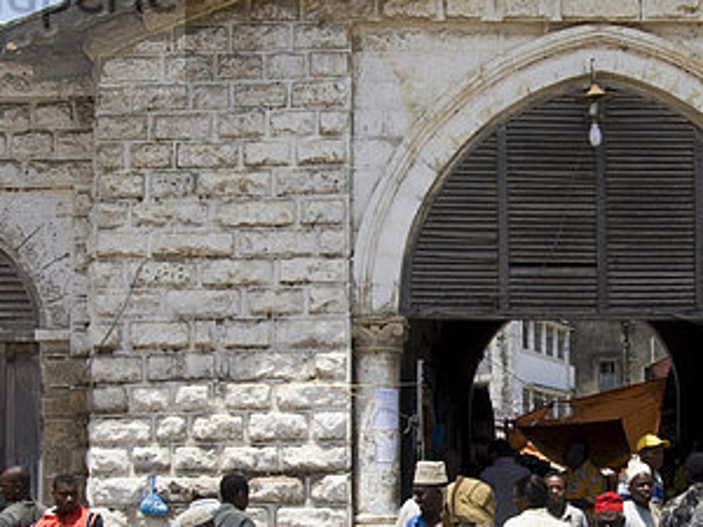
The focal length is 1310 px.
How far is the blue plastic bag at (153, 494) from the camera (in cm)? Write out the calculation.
Edge pixels: (153, 475), (153, 517)
Actual size ≈ 33.9 cm
Size in pixels = 517 - 475 = 42 px
Distance from the camera = focal length * actual size / size in pixels = 1310 * 33.9 / 42 = 1057.4 cm
